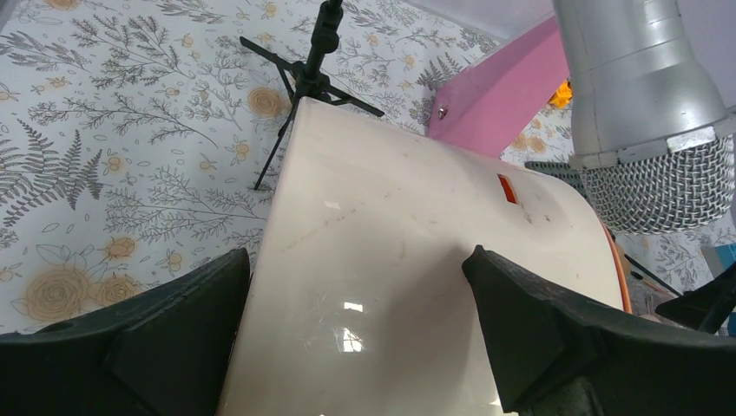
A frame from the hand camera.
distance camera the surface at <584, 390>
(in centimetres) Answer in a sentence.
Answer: The surface at <584, 390> sits 7.5 centimetres from the camera.
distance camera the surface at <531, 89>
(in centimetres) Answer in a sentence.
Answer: The surface at <531, 89> sits 38.8 centimetres from the camera.
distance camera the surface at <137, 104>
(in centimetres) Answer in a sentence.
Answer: The surface at <137, 104> sits 37.0 centimetres from the camera.
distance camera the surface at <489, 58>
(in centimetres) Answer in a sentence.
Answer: The surface at <489, 58> sits 41.5 centimetres from the camera.
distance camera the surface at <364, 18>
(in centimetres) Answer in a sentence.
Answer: The surface at <364, 18> sits 51.9 centimetres from the camera.
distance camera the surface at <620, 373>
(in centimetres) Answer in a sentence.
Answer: The surface at <620, 373> sits 6.5 centimetres from the camera.
